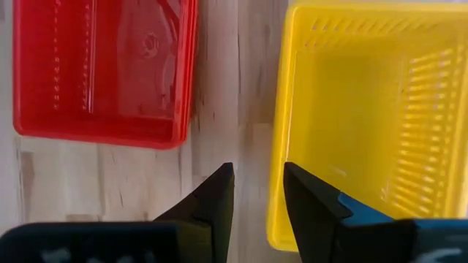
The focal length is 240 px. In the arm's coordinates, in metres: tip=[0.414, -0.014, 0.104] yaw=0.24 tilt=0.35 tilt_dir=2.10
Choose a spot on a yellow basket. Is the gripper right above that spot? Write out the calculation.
Yellow basket: pixel (371, 125)
Spot straight below the gripper: (261, 148)
Gap right in the image ≈ 0.096 m
Gap up in the image ≈ 0.023 m
Image right, in the arm's axes = (cos(yaw), sin(yaw)) = (cos(0.24), sin(0.24)) = (0.971, 0.238)
Image up, in the arm's axes = (-sin(yaw), cos(yaw)) = (-0.238, 0.971)
Move = gap right × image right + gap up × image up = 0.096 × (0.971, 0.238) + 0.023 × (-0.238, 0.971) = (0.088, 0.045) m
Goal = tip + move = (0.414, -0.014) + (0.088, 0.045) = (0.502, 0.031) m
Distance to move = √(0.088² + 0.045²) = 0.099 m
Lined up (within 0.02 m)? 0.099 ≥ 0.02, so no
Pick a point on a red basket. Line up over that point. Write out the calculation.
Red basket: pixel (104, 50)
Spot straight below the gripper: (261, 148)
Gap right in the image ≈ -0.146 m
Gap up in the image ≈ 0.091 m
Image right, in the arm's axes = (cos(yaw), sin(yaw)) = (cos(0.24), sin(0.24)) = (0.971, 0.238)
Image up, in the arm's axes = (-sin(yaw), cos(yaw)) = (-0.238, 0.971)
Move = gap right × image right + gap up × image up = -0.146 × (0.971, 0.238) + 0.091 × (-0.238, 0.971) = (-0.163, 0.054) m
Goal = tip + move = (0.414, -0.014) + (-0.163, 0.054) = (0.251, 0.040) m
Distance to move = √((-0.163)² + 0.054²) = 0.172 m
Already lined up (within 0.02 m)? 0.172 ≥ 0.02, so no
